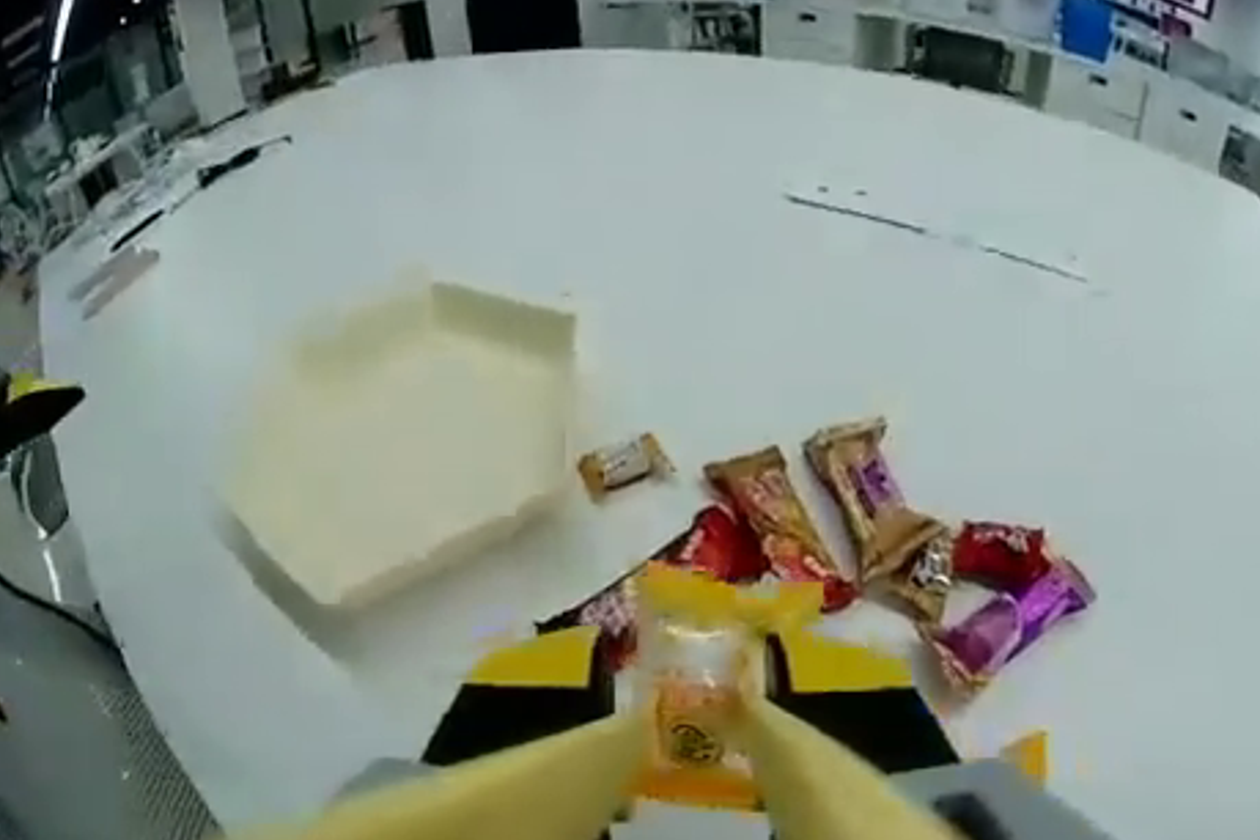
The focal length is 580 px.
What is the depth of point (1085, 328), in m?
0.341
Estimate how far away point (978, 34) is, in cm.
165.8
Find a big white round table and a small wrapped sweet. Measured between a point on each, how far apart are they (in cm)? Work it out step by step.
Big white round table: at (1132, 303), depth ≈ 36.4 cm
Small wrapped sweet: at (621, 462), depth ≈ 26.5 cm
Gap across the image ≈ 40.7 cm
Depth gap = 36.4 - 26.5 = 9.9 cm
Distance = √(gap across the image² + depth gap²) = √(40.7² + 9.9²) = 41.9 cm
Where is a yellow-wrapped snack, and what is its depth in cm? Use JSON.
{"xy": [693, 693], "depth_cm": 11.7}
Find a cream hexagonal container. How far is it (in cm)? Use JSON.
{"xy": [404, 446], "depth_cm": 28.0}
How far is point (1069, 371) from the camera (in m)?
0.309
